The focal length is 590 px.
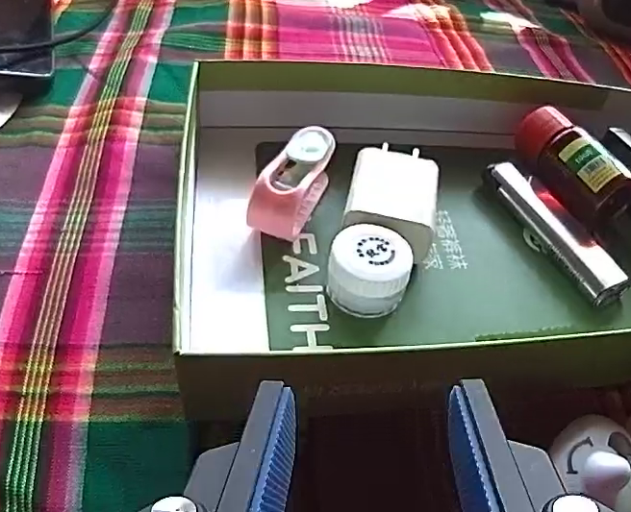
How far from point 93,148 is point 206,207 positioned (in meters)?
0.065

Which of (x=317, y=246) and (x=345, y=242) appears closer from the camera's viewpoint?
(x=345, y=242)

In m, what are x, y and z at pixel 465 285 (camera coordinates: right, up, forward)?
(0.054, -0.011, 0.210)

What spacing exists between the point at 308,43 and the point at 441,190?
0.136 meters

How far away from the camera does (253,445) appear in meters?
0.097

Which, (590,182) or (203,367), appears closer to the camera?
(203,367)

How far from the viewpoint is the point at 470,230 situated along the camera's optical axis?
0.759 feet

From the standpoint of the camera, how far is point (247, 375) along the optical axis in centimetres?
14.7

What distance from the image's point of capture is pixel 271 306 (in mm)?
195

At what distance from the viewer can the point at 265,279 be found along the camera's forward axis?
20.3 cm

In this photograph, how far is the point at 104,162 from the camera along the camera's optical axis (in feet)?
0.781

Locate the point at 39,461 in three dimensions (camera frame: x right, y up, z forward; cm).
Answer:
(-8.1, -6.0, 15.2)

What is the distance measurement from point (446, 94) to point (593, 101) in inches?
3.19

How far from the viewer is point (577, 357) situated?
0.536 ft

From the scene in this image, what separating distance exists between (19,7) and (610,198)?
0.341m

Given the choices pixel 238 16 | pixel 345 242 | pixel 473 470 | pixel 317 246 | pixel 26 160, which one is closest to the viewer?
pixel 473 470

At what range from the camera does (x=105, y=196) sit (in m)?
0.227
